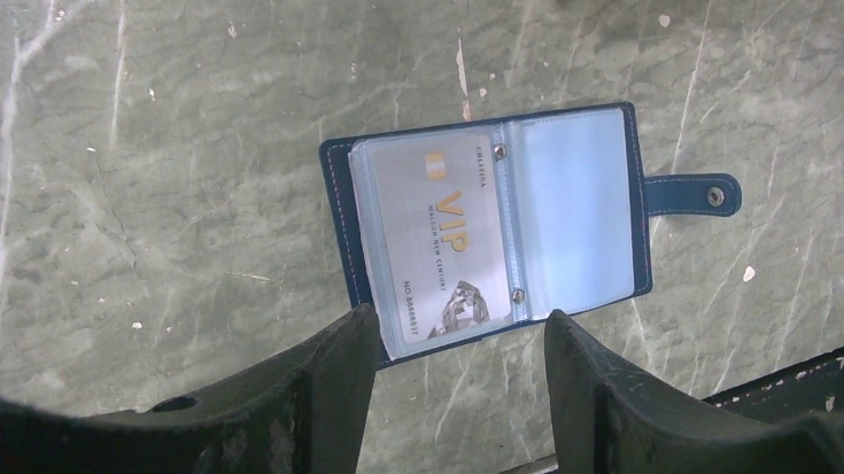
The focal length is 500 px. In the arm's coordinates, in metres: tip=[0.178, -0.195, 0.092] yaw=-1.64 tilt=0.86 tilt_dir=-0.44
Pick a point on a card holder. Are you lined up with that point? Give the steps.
Card holder: pixel (494, 209)
Going straight down, the gripper lands at: (402, 281)
Gap right in the image ≈ 0.043 m
Gap up in the image ≈ 0.031 m
Image right, in the arm's axes = (cos(yaw), sin(yaw)) = (cos(-1.64), sin(-1.64)) = (-0.069, -0.998)
Image up, in the arm's axes = (-sin(yaw), cos(yaw)) = (0.998, -0.069)
Move = gap right × image right + gap up × image up = 0.043 × (-0.069, -0.998) + 0.031 × (0.998, -0.069) = (0.028, -0.045) m
New position = tip + move = (0.178, -0.195) + (0.028, -0.045) = (0.206, -0.240) m
Length of the move = √(0.028² + (-0.045)²) = 0.053 m
Lined up (within 0.02 m)? 0.053 ≥ 0.02, so no
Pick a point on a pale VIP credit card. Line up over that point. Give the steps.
Pale VIP credit card: pixel (433, 169)
Going straight down, the gripper lands at: (402, 281)
Gap right in the image ≈ 0.014 m
Gap up in the image ≈ 0.048 m
Image right, in the arm's axes = (cos(yaw), sin(yaw)) = (cos(-1.64), sin(-1.64)) = (-0.069, -0.998)
Image up, in the arm's axes = (-sin(yaw), cos(yaw)) = (0.998, -0.069)
Move = gap right × image right + gap up × image up = 0.014 × (-0.069, -0.998) + 0.048 × (0.998, -0.069) = (0.047, -0.017) m
New position = tip + move = (0.178, -0.195) + (0.047, -0.017) = (0.225, -0.212) m
Length of the move = √(0.047² + (-0.017)²) = 0.050 m
Lined up before moving (within 0.02 m)? 0.050 ≥ 0.02, so no
